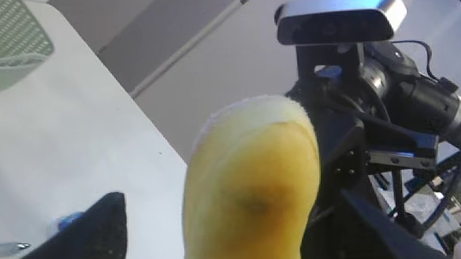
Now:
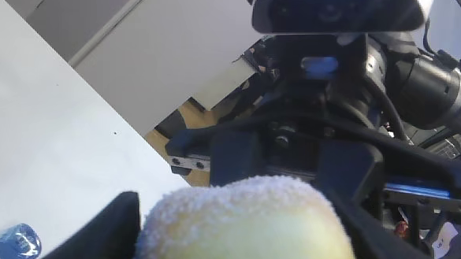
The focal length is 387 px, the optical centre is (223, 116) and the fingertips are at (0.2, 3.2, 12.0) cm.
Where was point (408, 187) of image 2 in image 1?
[385, 151]
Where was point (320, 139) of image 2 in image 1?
[321, 114]
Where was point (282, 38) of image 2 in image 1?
[301, 51]
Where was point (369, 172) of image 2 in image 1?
[351, 131]
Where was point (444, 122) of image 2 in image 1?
[447, 137]
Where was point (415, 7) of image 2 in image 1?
[386, 24]
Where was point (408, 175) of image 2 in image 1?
[387, 145]
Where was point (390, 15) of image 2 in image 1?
[370, 30]
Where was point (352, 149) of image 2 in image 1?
[342, 118]
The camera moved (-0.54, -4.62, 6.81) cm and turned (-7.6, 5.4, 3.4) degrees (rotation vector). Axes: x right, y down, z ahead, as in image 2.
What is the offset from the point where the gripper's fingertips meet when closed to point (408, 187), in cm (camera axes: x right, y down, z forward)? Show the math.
In image 1: (385, 151)
Lens distortion: small
Corrected for the turn = (385, 151) rotated by (7.6, -5.4, -3.4) degrees = (344, 91)
Shift in y = 91 - 187 = -96 px
Pixels from centre = 91 - 116 = -25 px
Depth = (focal length * move down - pixels from centre * move ahead) / shift = (387 * (-4.62) - (-25) * 6.81) / (-96) = (-1787.94 - (-170.25)) / (-96) = -1617.69 / (-96) = 16.9 cm
Right of the camera = (x - centre x) * depth / focal length = (408 - 223) * 16.9 / 387 = 8.1 cm
Down from the camera = (y - centre y) * depth / focal length = (187 - 116) * 16.9 / 387 = 3.1 cm
From the fingertips = (right, down, depth) - fingertips = (8.1, 3.1, 16.9) - (0.2, 3.2, 12.0) = (7.9, -0.1, 4.9) cm
If I closed now, would that point be between the fingertips? no
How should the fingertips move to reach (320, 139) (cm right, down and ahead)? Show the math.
In image 1: (321, 114)
Lens distortion: small
Corrected for the turn = (321, 114) rotated by (7.6, -5.4, -3.4) degrees = (282, 58)
Shift in y = 58 - 139 = -81 px
Pixels from centre = 58 - 116 = -58 px
Depth = (focal length * move down - pixels from centre * move ahead) / shift = (387 * (-4.62) - (-58) * 6.81) / (-81) = (-1787.94 - (-394.98)) / (-81) = -1392.96 / (-81) = 17.2 cm
Right of the camera = (x - centre x) * depth / focal length = (320 - 223) * 17.2 / 387 = 4.3 cm
Down from the camera = (y - centre y) * depth / focal length = (139 - 116) * 17.2 / 387 = 1.0 cm
From the fingertips = (right, down, depth) - fingertips = (4.3, 1.0, 17.2) - (0.2, 3.2, 12.0) = (4.1, -2.2, 5.2) cm
If I closed now, would that point be between the fingertips? no
